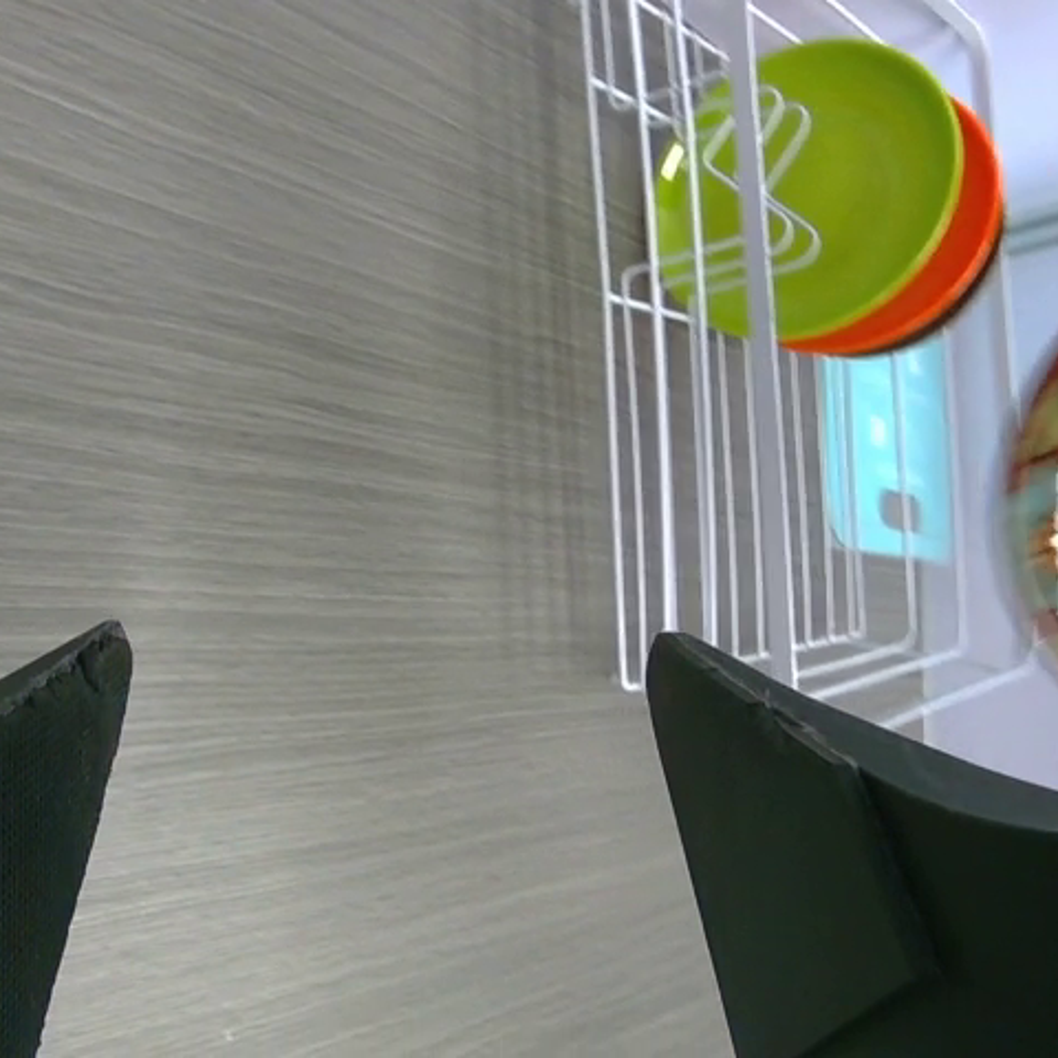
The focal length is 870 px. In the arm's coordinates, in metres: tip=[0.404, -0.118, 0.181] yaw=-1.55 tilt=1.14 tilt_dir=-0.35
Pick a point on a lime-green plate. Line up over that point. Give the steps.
Lime-green plate: at (876, 175)
Where the gripper would land: (78, 642)
Error right in the image ≈ 0.324 m
Error up in the image ≈ 0.224 m
Image right, in the arm's axes = (cos(yaw), sin(yaw)) = (cos(-1.55), sin(-1.55)) = (0.021, -1.000)
Image up, in the arm's axes = (-sin(yaw), cos(yaw)) = (1.000, 0.021)
Move = error right × image right + error up × image up = 0.324 × (0.021, -1.000) + 0.224 × (1.000, 0.021) = (0.231, -0.319) m
New position = tip + move = (0.404, -0.118) + (0.231, -0.319) = (0.635, -0.437) m
Length of the move = √(0.231² + (-0.319)²) = 0.394 m
Lined up before the move (within 0.02 m)? 0.394 ≥ 0.02, so no
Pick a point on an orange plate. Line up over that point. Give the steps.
Orange plate: at (944, 281)
Where the gripper would land: (78, 642)
Error right in the image ≈ 0.390 m
Error up in the image ≈ 0.188 m
Image right, in the arm's axes = (cos(yaw), sin(yaw)) = (cos(-1.55), sin(-1.55)) = (0.021, -1.000)
Image up, in the arm's axes = (-sin(yaw), cos(yaw)) = (1.000, 0.021)
Move = error right × image right + error up × image up = 0.390 × (0.021, -1.000) + 0.188 × (1.000, 0.021) = (0.196, -0.386) m
New position = tip + move = (0.404, -0.118) + (0.196, -0.386) = (0.600, -0.504) m
Length of the move = √(0.196² + (-0.386)²) = 0.433 m
Lined up before the move (within 0.02 m)? 0.433 ≥ 0.02, so no
